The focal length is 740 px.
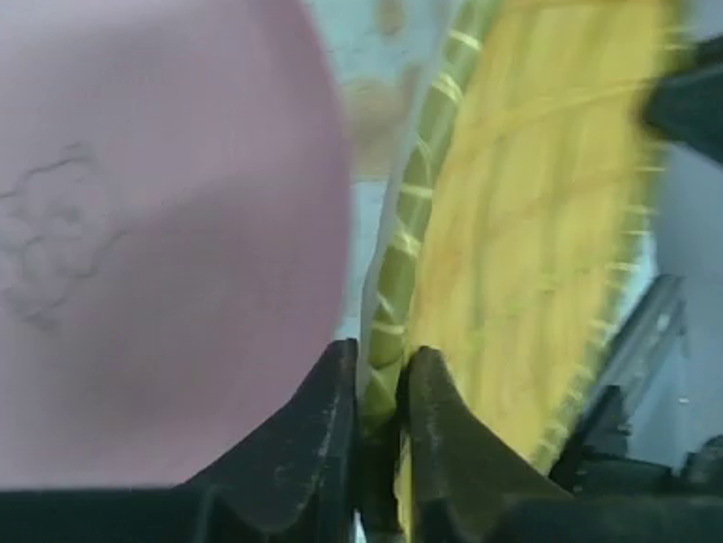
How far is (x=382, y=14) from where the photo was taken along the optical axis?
327 mm

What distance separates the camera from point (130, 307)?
215 mm

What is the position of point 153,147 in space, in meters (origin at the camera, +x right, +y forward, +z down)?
(-0.061, 0.218, -0.036)

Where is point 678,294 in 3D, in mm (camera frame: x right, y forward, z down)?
(318, 725, 23)

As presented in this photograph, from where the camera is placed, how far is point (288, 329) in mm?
261

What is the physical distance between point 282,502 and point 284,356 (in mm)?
188

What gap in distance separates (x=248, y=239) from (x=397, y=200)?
14.3cm

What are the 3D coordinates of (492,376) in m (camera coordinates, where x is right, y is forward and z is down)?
(0.038, 0.213, 0.031)

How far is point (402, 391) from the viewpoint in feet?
0.402

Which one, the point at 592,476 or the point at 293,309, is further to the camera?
the point at 592,476

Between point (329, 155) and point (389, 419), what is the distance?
0.496 feet

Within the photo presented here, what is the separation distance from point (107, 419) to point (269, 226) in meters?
0.084

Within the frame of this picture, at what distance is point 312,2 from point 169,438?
0.573 feet

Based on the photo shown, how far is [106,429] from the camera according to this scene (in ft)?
0.686

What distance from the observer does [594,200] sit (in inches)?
9.03

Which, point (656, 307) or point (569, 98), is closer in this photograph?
point (569, 98)

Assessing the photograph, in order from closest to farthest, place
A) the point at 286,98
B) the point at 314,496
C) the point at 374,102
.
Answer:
the point at 314,496 → the point at 286,98 → the point at 374,102

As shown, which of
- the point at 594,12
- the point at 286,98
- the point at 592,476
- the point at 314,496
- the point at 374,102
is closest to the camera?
the point at 314,496

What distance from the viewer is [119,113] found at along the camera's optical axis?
20.8 centimetres

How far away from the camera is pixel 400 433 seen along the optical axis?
4.88 inches

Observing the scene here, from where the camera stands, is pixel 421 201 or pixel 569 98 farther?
pixel 569 98

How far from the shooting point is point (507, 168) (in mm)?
188

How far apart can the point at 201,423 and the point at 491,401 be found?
0.301 ft
